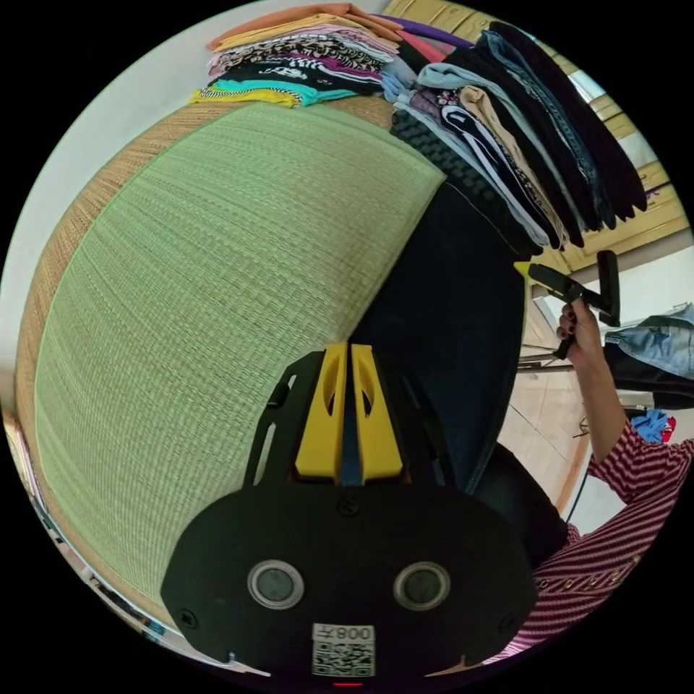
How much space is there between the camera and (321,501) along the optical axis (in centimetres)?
4.8

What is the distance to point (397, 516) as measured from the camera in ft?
0.145

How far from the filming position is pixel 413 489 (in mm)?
50

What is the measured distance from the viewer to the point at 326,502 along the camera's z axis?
1.88 inches

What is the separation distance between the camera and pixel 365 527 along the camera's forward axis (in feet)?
0.139

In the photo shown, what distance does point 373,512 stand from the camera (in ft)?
0.149
